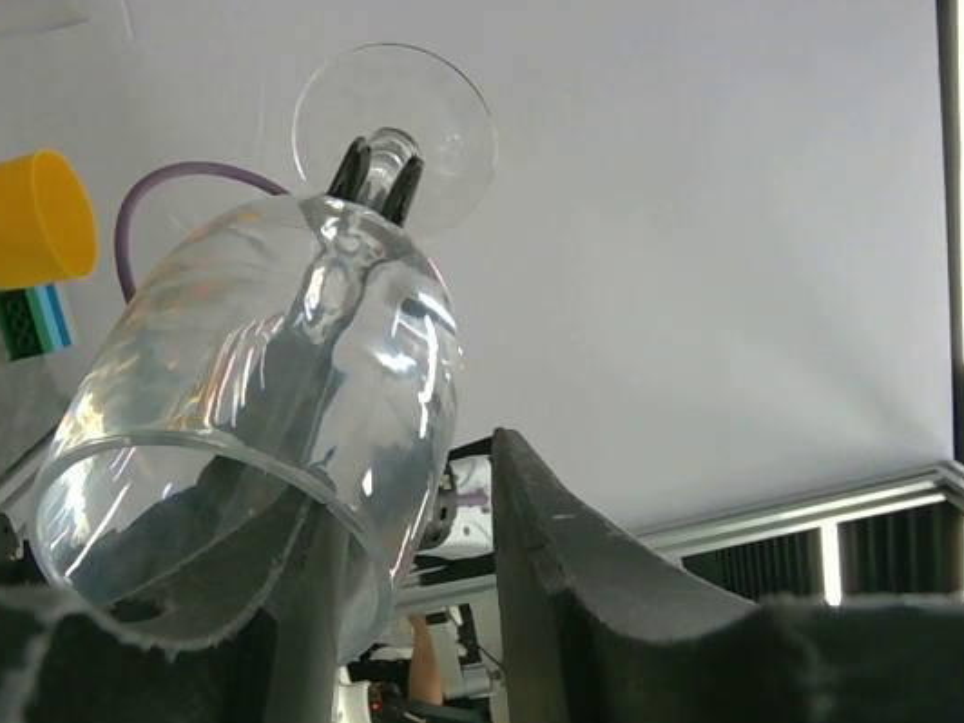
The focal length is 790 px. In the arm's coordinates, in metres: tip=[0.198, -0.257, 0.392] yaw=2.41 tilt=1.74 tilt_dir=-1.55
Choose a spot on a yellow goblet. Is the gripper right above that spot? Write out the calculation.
Yellow goblet: pixel (0, 231)
Going straight down, the gripper lands: left of the picture
Offset right in the picture ~ -0.119 m (measured in the arm's xy plane; from this camera angle, the point appears right of the landing spot)
Offset up in the picture ~ 0.334 m
Picture right, in the arm's axes = (cos(yaw), sin(yaw)) = (cos(2.41), sin(2.41)) = (-0.744, 0.668)
Picture up, in the arm's axes = (-sin(yaw), cos(yaw)) = (-0.668, -0.744)
Move = offset right * picture right + offset up * picture up = -0.119 * (-0.744, 0.668) + 0.334 * (-0.668, -0.744) = (-0.135, -0.328) m
Target = tip + move = (0.198, -0.257) + (-0.135, -0.328) = (0.063, -0.585) m
Distance to move = sqrt((-0.135)**2 + (-0.328)**2) = 0.355 m
Lined up (within 0.02 m)? 0.355 >= 0.02, so no
